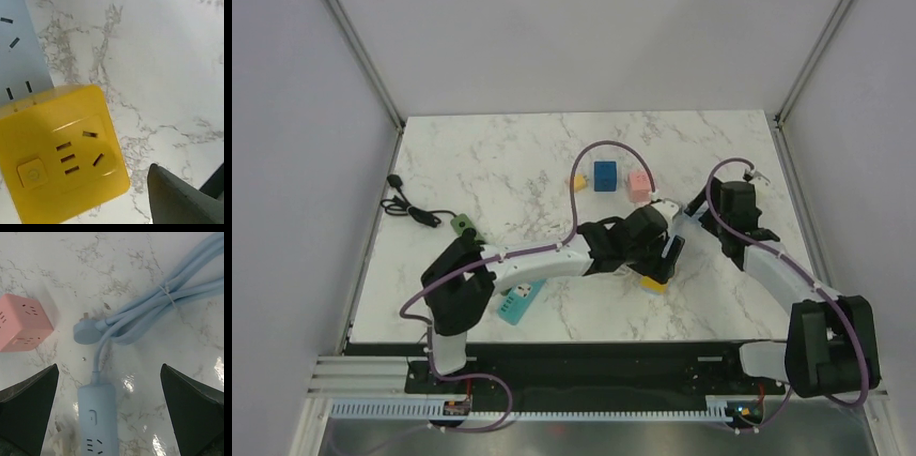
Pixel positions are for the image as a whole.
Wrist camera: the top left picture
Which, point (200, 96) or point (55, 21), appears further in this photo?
point (200, 96)

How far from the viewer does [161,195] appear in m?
0.13

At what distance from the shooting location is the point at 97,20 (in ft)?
0.83

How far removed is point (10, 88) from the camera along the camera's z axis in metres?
0.20

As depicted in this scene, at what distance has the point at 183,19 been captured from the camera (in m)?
0.28

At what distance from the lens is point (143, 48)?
0.885 ft

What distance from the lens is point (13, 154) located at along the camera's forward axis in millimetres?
149

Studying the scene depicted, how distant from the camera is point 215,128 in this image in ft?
0.99

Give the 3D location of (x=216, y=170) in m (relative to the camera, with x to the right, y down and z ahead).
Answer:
(0.092, 0.052, 0.310)

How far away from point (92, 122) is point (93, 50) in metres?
0.10

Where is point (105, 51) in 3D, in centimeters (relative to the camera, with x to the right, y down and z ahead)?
(-0.6, -4.5, 25.7)

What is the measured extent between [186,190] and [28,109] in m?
0.08

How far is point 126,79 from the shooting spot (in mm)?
265

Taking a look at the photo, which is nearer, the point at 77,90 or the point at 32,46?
the point at 77,90

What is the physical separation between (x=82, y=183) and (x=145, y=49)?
0.14 m

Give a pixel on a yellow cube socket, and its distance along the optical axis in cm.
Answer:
(58, 153), 15.7 cm

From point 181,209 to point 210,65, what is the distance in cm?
21.0

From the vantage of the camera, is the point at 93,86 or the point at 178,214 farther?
the point at 93,86
